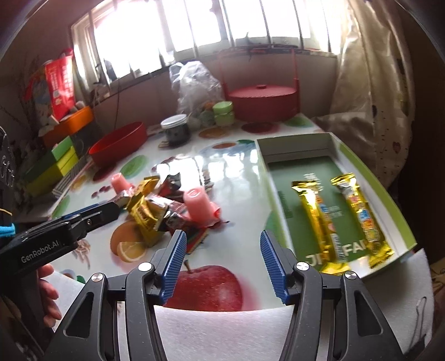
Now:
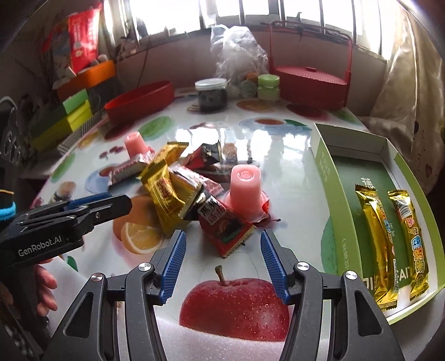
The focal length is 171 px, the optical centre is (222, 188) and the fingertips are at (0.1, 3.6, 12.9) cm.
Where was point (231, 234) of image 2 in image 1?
[191, 237]
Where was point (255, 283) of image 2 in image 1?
[213, 269]
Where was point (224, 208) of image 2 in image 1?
[184, 219]
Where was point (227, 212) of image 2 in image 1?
[186, 221]
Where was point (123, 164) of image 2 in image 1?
[112, 200]
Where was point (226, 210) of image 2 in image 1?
[185, 220]
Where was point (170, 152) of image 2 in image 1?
[146, 185]
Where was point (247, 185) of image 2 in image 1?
[195, 200]
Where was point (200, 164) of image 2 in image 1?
[168, 191]
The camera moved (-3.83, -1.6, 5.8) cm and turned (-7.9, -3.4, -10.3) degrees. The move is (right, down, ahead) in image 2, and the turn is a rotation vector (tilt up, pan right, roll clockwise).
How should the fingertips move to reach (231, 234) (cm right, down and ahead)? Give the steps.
Same point in image 1: (191, 237)
Lens distortion: small
Corrected for the turn = (191, 237) rotated by (7.9, 3.4, 10.3) degrees = (196, 207)
Parallax in x = 196 - 231 = -35 px
Pixels from centre = 196 - 222 = -26 px
Depth = (focal length * move right - pixels from centre * move ahead) / parallax = (171 * (-3.83) - (-26) * 5.8) / (-35) = (-654.93 - (-150.8)) / (-35) = -504.13 / (-35) = 14.4 cm
Right of the camera = (x - centre x) * depth / focal length = (231 - 222) * 14.4 / 171 = 0.8 cm
Down from the camera = (y - centre y) * depth / focal length = (234 - 188) * 14.4 / 171 = 3.9 cm
Offset = (right, down, depth) - fingertips = (0.8, 3.9, 14.4) - (0.1, 3.6, 12.9) = (0.7, 0.3, 1.5) cm
Is that point where the fingertips would close? maybe
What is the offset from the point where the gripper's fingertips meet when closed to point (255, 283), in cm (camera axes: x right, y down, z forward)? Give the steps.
Same point in image 1: (213, 269)
Lens distortion: too large to triangulate
Depth ~ 11.7 cm
Right of the camera ~ 2.6 cm
Down from the camera ~ 7.4 cm
Offset = (right, down, depth) - fingertips = (2.6, 7.4, 11.7) - (0.1, 3.6, 12.9) = (2.5, 3.8, -1.2) cm
Is that point where the fingertips would close? no
